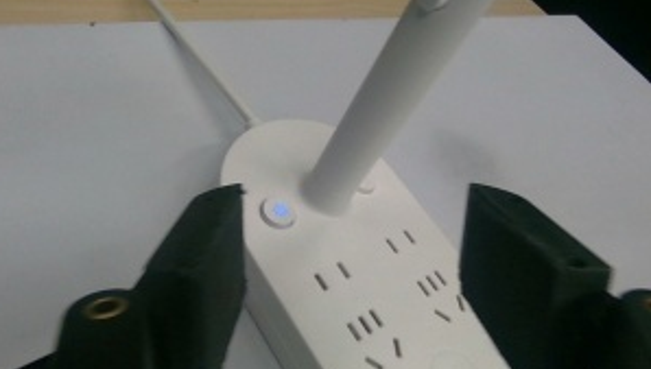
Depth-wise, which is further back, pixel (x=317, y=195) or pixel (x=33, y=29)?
Comparing how far pixel (x=317, y=195) and pixel (x=33, y=29) are from the camera, the farther is pixel (x=33, y=29).
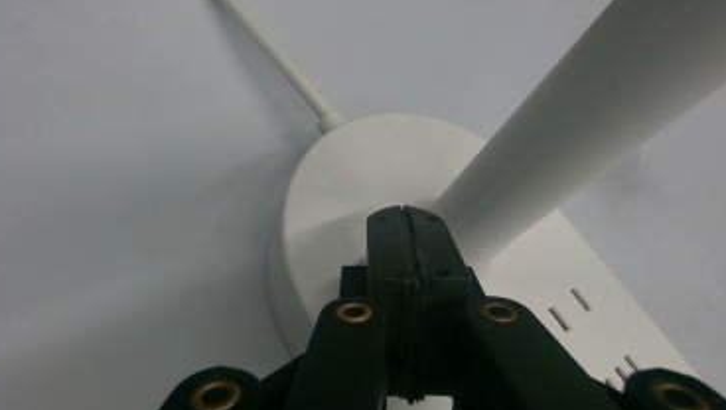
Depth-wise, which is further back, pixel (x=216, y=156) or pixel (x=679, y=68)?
Comparing how far pixel (x=216, y=156) and pixel (x=679, y=68) are from the camera, the farther is pixel (x=216, y=156).
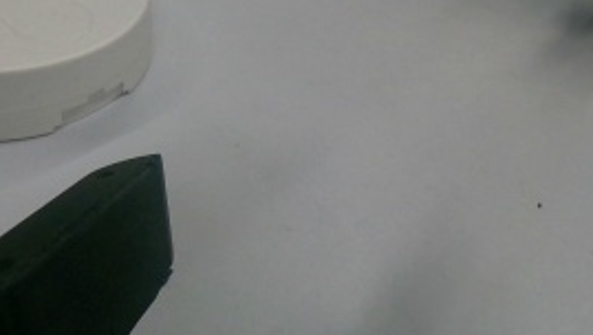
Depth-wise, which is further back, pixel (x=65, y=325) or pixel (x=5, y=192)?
Comparing how far pixel (x=65, y=325) and pixel (x=5, y=192) are from the camera, the farther is pixel (x=5, y=192).
